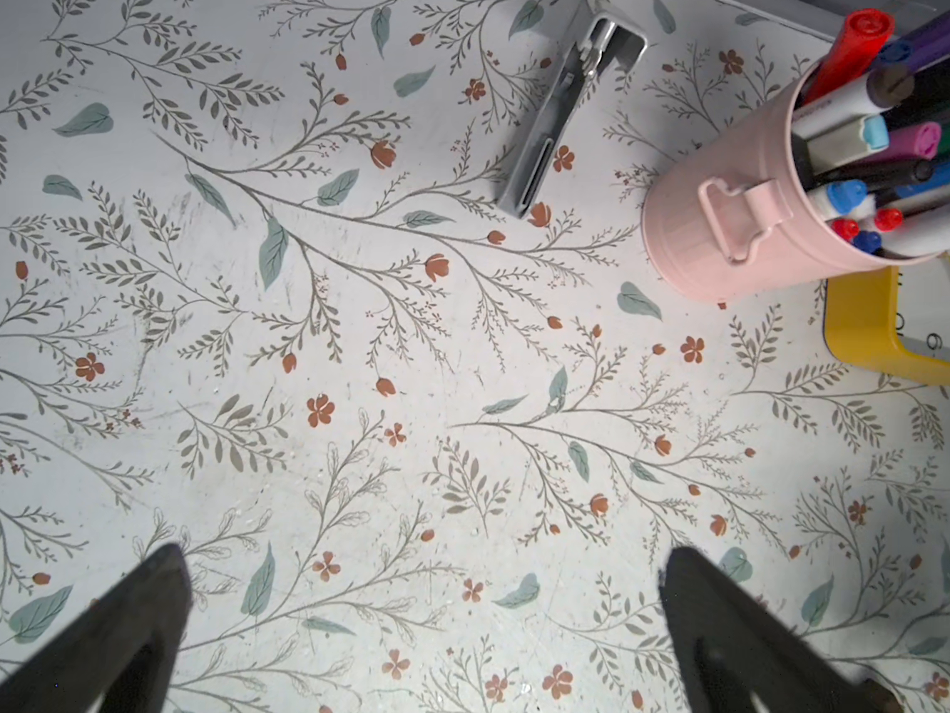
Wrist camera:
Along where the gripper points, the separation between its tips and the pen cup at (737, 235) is 16.3 cm.
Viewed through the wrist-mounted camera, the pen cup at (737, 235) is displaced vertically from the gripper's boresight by 0.7 cm up.
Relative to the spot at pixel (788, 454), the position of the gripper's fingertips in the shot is lower.
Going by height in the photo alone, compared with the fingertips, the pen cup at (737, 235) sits higher.
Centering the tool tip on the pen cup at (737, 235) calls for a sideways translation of 15.2 cm to the right.
